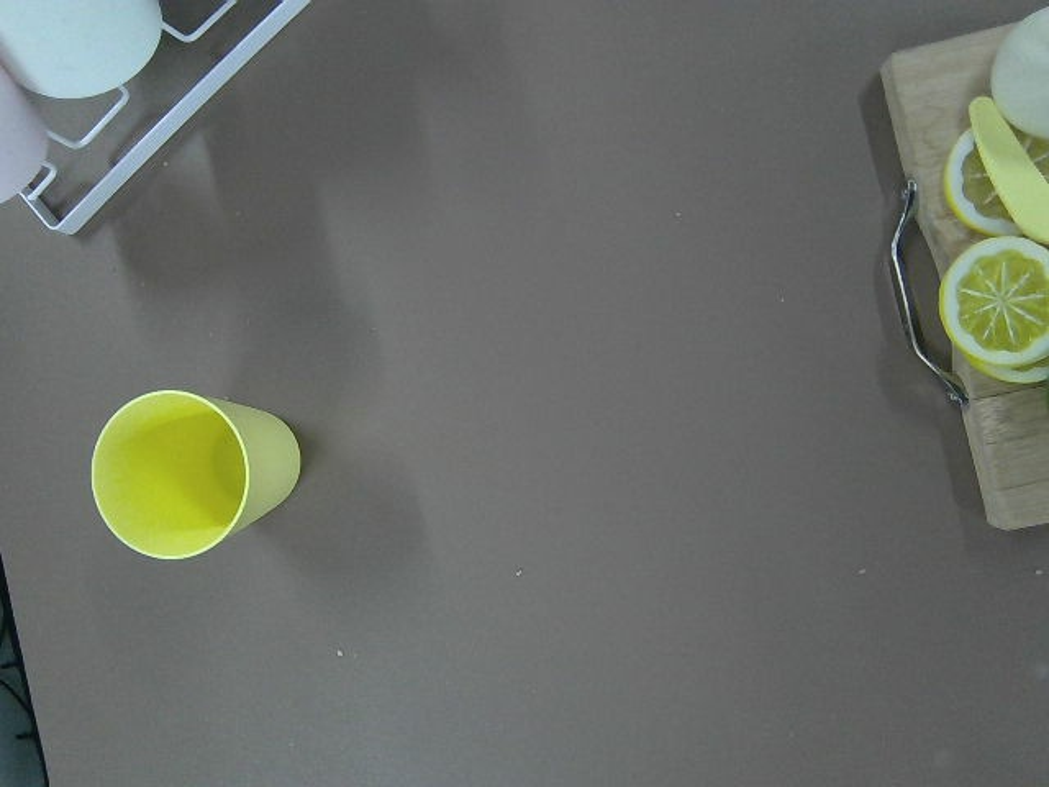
How wide does the hand have to open to take the yellow cup seen at (171, 477)?
(A) 0.044 meters
(B) 0.087 meters
(C) 0.022 meters
(D) 0.011 meters
B
What depth would a depth sensor at the camera report for the yellow cup seen at (171, 477)?
(A) 0.372 meters
(B) 0.084 meters
(C) 0.177 meters
(D) 0.040 meters
A
